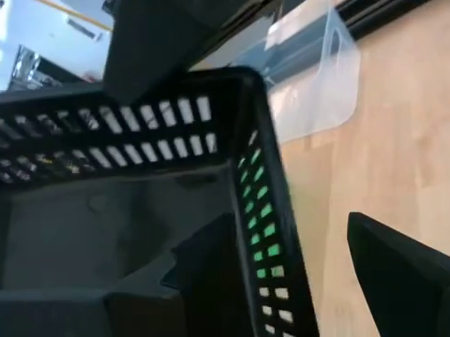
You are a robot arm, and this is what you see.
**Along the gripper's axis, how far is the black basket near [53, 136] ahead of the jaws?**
Approximately 38 mm.

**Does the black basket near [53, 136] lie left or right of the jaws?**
Left.

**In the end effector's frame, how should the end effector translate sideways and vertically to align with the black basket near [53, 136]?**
Left: 109 mm, up: 23 mm.

